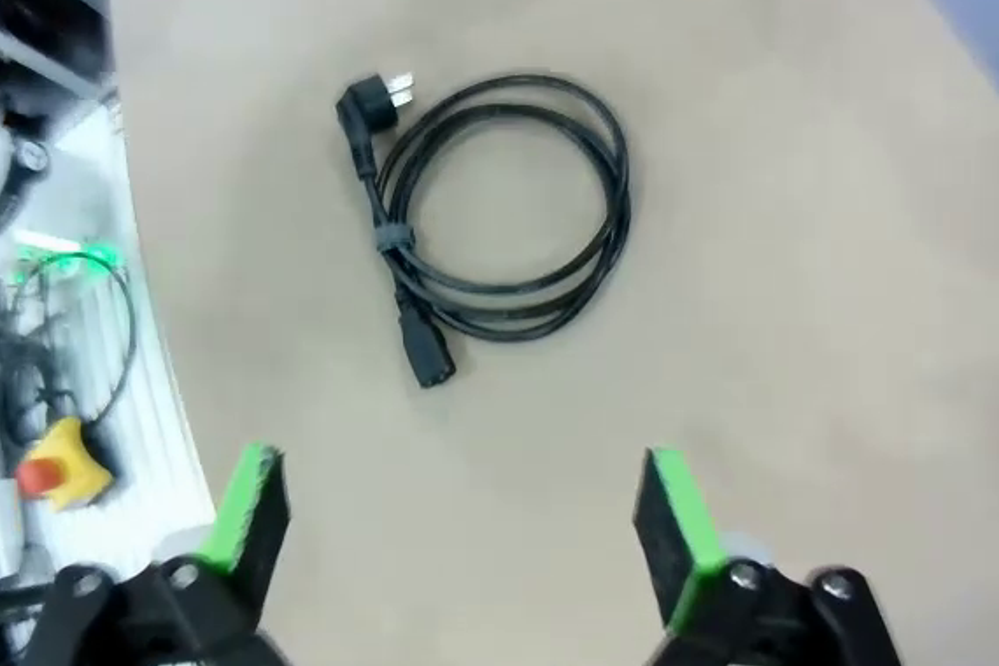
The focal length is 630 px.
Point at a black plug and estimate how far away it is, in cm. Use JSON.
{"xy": [370, 106], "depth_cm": 38.2}
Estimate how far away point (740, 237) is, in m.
0.327
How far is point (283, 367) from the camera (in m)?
0.399
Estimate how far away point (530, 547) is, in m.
0.328
